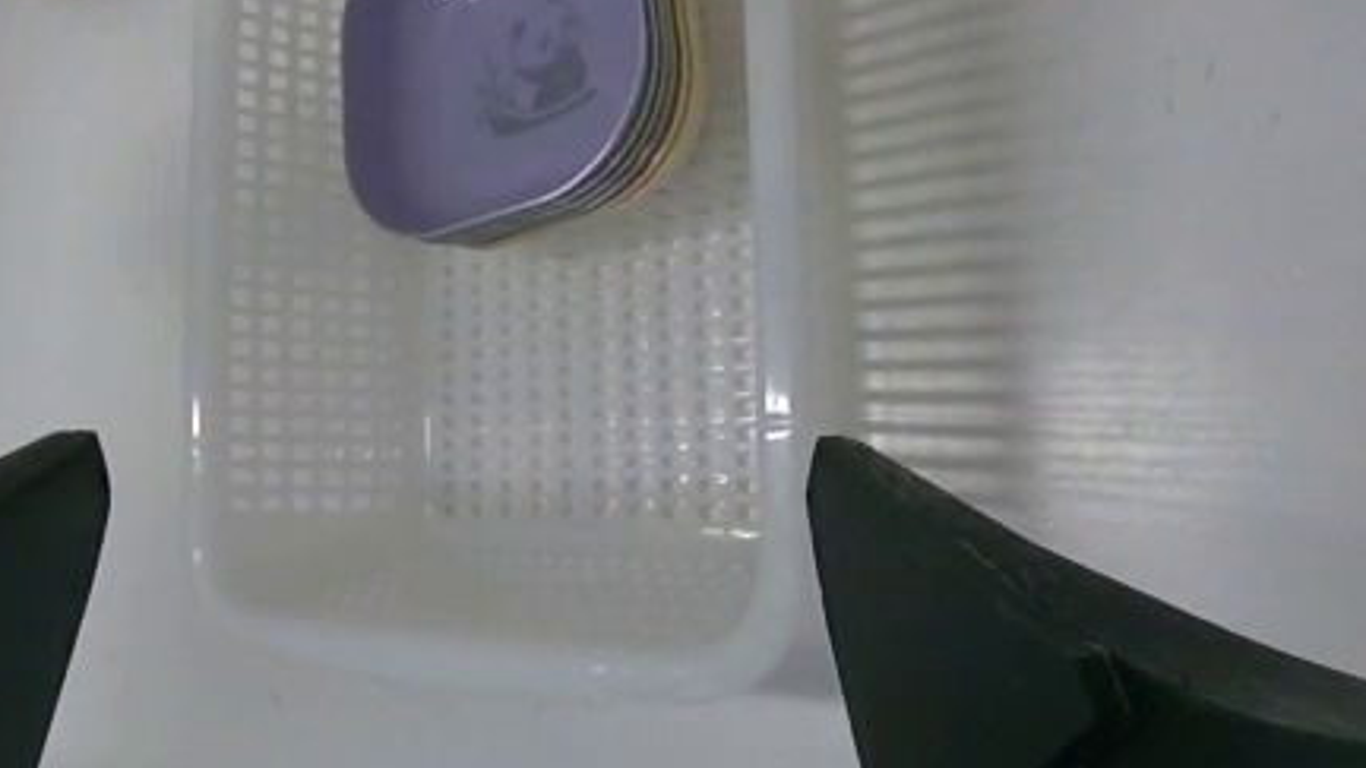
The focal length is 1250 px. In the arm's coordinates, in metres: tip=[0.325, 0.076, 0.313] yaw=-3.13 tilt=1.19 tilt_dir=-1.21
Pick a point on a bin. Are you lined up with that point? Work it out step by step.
Bin: pixel (504, 636)
Spot straight below the gripper: (1119, 513)
Error right in the image ~ -0.162 m
Error up in the image ~ -0.038 m
Image right, in the arm's axes = (cos(yaw), sin(yaw)) = (cos(-3.13), sin(-3.13)) = (-1.000, -0.012)
Image up, in the arm's axes = (-sin(yaw), cos(yaw)) = (0.012, -1.000)
Move = error right * image right + error up * image up = -0.162 * (-1.000, -0.012) + (-0.038) * (0.012, -1.000) = (0.162, 0.040) m
Target = tip + move = (0.325, 0.076) + (0.162, 0.040) = (0.487, 0.116) m
Length of the move = sqrt(0.162**2 + 0.040**2) = 0.167 m
Lined up (within 0.02 m)? 0.167 >= 0.02, so no
